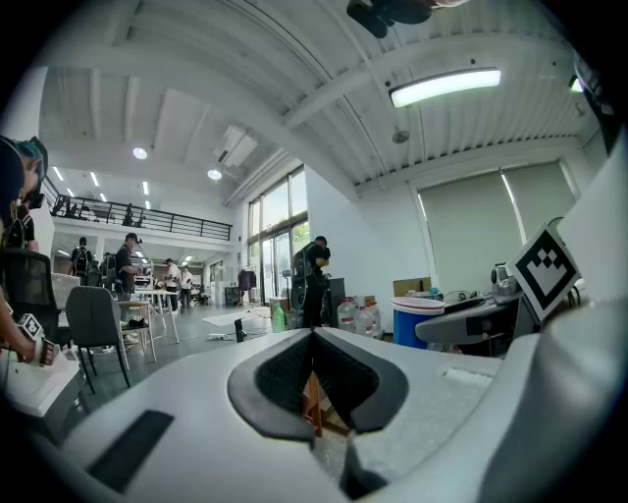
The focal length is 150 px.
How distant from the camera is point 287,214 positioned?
445.0 centimetres

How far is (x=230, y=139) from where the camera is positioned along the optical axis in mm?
3515

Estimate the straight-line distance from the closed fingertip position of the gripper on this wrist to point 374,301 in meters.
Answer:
2.587

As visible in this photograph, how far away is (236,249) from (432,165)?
6.509 m

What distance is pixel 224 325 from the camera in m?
2.551

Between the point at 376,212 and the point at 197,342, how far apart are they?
3.618 m

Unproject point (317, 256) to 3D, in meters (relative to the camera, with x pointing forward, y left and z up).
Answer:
(2.072, -0.063, -0.064)

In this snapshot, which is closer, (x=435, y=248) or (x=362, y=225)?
(x=435, y=248)

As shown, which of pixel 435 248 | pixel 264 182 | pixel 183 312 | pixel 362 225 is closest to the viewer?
pixel 435 248

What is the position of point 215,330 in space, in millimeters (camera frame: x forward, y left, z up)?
(2225, 1772, -1423)

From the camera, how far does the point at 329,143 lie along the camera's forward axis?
5.734ft

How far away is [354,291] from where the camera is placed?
8.778 feet

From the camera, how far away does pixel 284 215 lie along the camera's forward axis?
453.6 centimetres

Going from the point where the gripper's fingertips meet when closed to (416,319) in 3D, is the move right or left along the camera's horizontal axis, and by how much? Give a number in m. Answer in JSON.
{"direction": "right", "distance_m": 0.116}

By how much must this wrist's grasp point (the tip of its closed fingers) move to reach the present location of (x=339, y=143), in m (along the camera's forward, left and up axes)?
(1.640, -0.349, 1.542)

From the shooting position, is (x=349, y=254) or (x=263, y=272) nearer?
(x=349, y=254)

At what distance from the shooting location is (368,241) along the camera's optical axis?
259.7cm

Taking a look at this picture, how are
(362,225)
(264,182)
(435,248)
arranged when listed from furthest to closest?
1. (264,182)
2. (362,225)
3. (435,248)

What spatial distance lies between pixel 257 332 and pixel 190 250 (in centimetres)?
553.9

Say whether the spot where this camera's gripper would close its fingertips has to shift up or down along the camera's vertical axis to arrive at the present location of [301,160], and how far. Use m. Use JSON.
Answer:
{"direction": "up", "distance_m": 1.215}

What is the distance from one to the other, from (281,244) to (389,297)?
131.57 inches

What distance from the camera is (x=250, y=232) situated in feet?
18.604

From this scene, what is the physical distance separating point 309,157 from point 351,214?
149.2 cm

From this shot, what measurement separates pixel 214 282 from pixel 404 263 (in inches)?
283.51

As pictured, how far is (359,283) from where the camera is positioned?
263.5cm

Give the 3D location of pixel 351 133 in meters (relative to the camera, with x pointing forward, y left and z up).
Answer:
(1.557, -0.494, 1.522)

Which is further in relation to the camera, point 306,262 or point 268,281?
point 268,281
